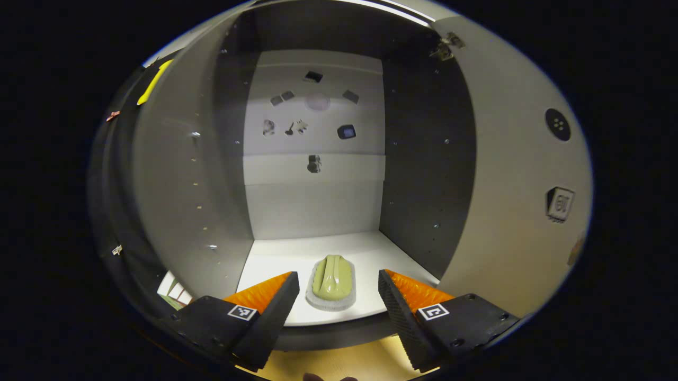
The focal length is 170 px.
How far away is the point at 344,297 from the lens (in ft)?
0.67

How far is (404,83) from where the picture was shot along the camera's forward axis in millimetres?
302

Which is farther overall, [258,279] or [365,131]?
[365,131]

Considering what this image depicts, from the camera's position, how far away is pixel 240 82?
0.799 feet

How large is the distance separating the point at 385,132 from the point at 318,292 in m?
0.44

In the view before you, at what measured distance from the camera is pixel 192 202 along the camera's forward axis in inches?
5.62

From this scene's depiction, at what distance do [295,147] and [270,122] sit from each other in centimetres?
9.8

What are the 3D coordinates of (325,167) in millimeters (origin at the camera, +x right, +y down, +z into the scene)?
(-29, -71, 406)

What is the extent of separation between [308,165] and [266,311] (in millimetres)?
360

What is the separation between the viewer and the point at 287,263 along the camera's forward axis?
1.032 feet

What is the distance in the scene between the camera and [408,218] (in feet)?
1.14

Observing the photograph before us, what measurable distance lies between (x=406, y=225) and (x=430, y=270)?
0.13 m

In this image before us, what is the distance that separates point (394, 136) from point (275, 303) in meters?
0.43

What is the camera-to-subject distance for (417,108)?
0.934 ft

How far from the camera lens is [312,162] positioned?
0.40m

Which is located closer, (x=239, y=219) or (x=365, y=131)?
(x=239, y=219)

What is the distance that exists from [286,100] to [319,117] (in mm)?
101

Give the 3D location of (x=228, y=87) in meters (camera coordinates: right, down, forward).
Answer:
(-0.198, -0.218, 0.200)

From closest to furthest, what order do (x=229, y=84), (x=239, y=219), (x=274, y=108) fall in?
(x=229, y=84) → (x=239, y=219) → (x=274, y=108)

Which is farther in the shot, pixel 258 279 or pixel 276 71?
pixel 276 71

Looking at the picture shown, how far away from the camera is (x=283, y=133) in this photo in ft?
1.21

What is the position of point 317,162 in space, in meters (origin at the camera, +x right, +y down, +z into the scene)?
(-0.050, -0.085, 0.399)

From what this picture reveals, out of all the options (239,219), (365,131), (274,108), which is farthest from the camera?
(365,131)
